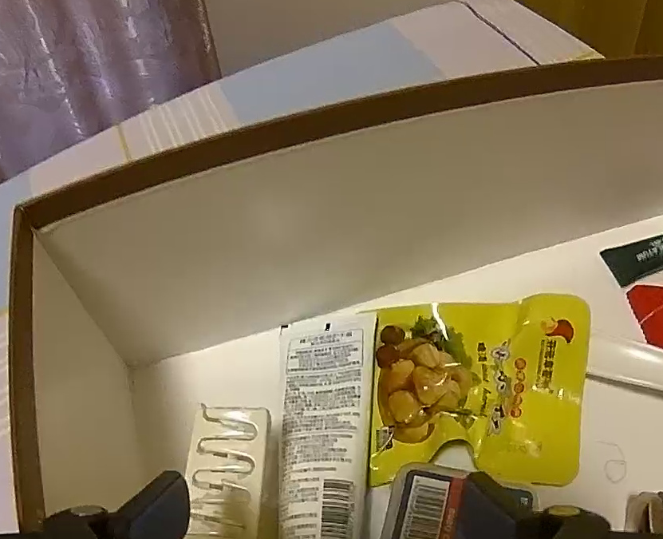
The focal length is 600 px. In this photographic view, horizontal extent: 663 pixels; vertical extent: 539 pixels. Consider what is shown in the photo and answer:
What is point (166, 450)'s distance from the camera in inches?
9.00

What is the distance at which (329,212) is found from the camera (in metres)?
0.215

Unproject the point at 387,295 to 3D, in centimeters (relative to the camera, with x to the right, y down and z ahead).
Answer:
(2.5, 1.1, 26.6)

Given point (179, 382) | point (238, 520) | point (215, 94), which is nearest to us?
point (238, 520)

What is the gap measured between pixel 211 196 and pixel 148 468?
0.113 meters

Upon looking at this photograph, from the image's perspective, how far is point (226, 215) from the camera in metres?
0.200

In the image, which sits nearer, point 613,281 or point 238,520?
point 238,520

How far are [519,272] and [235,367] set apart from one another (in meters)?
0.137

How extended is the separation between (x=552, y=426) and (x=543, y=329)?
3.9 centimetres

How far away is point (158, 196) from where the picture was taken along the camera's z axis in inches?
7.24

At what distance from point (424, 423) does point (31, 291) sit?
0.146 metres

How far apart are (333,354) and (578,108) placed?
13.9cm

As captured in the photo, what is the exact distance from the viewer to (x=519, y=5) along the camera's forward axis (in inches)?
17.27

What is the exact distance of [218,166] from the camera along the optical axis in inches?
7.22

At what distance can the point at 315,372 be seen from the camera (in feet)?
0.779

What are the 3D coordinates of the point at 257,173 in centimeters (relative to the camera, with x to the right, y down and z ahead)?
(-2.4, -3.1, 19.1)

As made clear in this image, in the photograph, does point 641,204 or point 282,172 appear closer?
point 282,172

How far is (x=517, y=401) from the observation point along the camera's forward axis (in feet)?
0.726

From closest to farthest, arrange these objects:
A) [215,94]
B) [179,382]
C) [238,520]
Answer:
1. [238,520]
2. [179,382]
3. [215,94]

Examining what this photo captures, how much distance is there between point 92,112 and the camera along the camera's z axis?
3.866 ft

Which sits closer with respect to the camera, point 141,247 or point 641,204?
point 141,247

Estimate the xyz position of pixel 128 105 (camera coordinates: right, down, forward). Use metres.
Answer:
(-0.435, -0.364, 1.213)
